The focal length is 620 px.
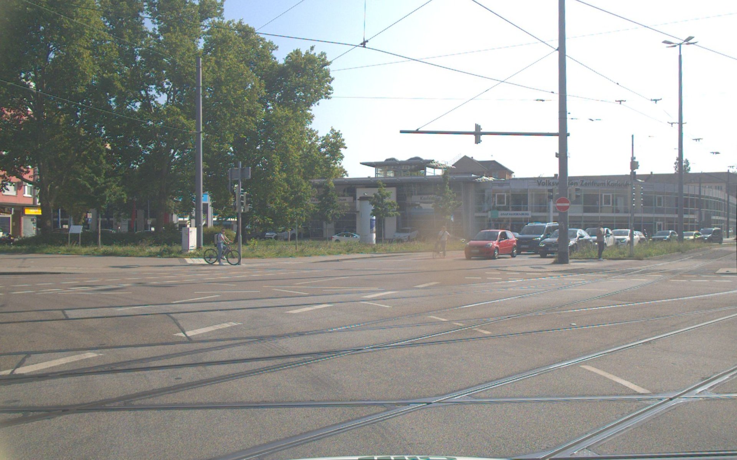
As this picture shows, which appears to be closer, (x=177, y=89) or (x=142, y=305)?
(x=142, y=305)

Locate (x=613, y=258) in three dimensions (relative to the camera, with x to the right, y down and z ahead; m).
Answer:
(11.22, 1.43, 29.04)

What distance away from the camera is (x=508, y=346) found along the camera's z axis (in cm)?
783

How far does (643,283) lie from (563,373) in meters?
12.1

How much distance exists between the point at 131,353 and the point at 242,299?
225 inches

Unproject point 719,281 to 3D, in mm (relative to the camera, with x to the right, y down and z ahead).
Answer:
(9848, 1510, 17711)

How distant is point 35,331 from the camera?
9044 millimetres

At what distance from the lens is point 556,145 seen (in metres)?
26.3

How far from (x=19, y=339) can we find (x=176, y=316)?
2.53 meters

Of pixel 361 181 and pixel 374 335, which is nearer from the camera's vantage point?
pixel 374 335

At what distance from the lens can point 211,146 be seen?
149 ft

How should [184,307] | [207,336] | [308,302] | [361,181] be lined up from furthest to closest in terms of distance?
[361,181] > [308,302] > [184,307] > [207,336]

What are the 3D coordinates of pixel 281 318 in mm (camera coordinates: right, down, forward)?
(-1532, 1456, 10210)

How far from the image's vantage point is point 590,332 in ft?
29.5

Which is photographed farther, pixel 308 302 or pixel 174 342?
pixel 308 302

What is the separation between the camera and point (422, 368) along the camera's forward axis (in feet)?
21.3

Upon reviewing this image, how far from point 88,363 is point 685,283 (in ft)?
52.3

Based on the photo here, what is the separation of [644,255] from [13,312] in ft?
90.2

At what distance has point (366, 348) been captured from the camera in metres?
7.79

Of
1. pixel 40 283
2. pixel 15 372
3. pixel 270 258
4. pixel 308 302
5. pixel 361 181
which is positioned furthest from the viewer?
pixel 361 181

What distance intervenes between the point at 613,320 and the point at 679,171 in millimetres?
38750

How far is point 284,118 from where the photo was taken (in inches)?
1966

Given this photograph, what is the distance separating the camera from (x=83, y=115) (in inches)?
1835
